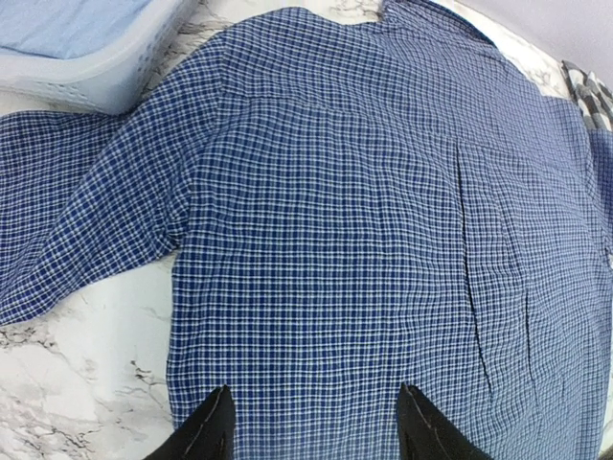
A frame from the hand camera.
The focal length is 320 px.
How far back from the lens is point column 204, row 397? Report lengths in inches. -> 7.4 in
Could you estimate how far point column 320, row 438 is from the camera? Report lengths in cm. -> 20.2 cm
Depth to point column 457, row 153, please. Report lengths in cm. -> 28.3 cm
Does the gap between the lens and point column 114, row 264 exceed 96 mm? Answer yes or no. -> yes
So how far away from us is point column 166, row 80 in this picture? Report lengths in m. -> 0.192 m
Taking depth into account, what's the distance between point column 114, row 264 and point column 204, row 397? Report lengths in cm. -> 10.8 cm
